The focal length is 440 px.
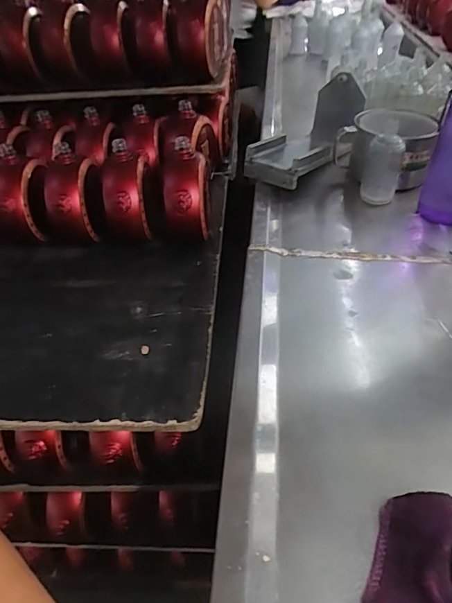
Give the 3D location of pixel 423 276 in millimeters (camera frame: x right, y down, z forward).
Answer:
(274, -34, 609)

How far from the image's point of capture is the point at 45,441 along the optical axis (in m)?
0.527

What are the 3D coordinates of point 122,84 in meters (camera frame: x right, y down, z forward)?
(-0.200, -0.419, 0.848)

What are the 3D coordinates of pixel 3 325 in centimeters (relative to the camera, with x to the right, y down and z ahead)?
(-29.9, 3.2, 59.1)

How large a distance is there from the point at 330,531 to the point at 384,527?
0.040 meters

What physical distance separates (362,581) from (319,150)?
0.650 metres

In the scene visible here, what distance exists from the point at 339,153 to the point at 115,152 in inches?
16.41

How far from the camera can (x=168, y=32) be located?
32.05 inches

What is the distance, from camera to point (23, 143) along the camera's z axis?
79.3 cm

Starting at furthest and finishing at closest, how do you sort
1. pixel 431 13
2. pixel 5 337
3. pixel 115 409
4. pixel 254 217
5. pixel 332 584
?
1. pixel 431 13
2. pixel 254 217
3. pixel 5 337
4. pixel 115 409
5. pixel 332 584

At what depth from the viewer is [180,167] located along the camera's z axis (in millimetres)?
638

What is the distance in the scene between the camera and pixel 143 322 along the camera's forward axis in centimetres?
57.8

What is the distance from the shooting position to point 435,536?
297 millimetres

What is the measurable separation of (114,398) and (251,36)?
2.402 m

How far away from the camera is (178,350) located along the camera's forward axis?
0.538 metres

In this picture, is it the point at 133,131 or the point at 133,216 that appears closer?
the point at 133,216

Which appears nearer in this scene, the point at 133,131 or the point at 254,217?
the point at 254,217

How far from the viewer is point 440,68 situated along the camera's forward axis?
96.2cm

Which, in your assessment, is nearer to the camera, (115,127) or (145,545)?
(145,545)

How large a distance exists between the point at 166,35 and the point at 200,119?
0.616 ft

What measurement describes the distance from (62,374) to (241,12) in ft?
7.809

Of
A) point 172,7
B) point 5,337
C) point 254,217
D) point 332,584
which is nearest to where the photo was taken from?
point 332,584

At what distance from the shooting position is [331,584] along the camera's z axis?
301 millimetres
